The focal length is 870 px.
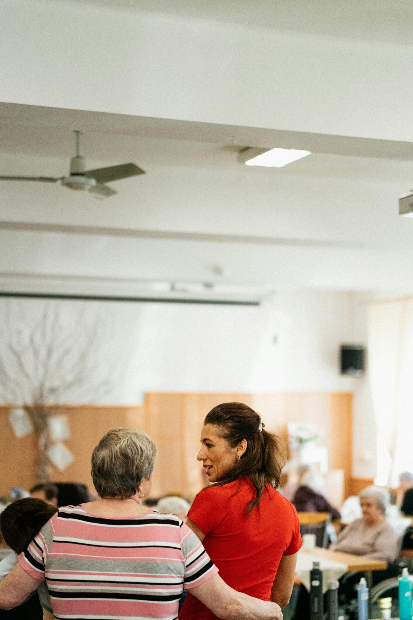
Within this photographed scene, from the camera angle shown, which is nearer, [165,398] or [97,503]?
[97,503]

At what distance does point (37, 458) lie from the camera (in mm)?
12210

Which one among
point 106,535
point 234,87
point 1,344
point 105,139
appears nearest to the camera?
point 106,535

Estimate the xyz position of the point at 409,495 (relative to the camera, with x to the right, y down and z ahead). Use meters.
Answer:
(2.25, 2.06, 9.63)

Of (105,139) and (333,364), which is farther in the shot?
(333,364)

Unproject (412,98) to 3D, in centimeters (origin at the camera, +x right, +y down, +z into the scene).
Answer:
(106, -109, 453)

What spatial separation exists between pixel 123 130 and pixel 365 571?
12.0 ft

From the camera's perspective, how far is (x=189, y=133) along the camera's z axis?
14.5ft

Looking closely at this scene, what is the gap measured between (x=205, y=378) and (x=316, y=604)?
30.9 feet

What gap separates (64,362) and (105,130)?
8.45m

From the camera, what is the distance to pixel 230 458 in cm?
259

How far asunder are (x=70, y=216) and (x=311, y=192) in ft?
6.73

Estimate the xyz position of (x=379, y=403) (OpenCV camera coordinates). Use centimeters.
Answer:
(268, 145, 1346)

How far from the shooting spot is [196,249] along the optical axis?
9.18 m

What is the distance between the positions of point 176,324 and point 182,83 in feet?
30.4

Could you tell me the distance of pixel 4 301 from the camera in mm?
12345

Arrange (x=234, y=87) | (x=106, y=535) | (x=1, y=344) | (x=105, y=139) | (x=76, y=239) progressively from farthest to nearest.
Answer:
1. (x=1, y=344)
2. (x=76, y=239)
3. (x=105, y=139)
4. (x=234, y=87)
5. (x=106, y=535)

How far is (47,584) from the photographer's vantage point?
2.27 meters

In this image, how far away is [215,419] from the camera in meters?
2.62

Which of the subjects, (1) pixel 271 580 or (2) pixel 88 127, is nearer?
(1) pixel 271 580

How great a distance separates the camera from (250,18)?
13.7ft

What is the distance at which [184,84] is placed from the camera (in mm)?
4178

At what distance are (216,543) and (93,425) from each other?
1030cm
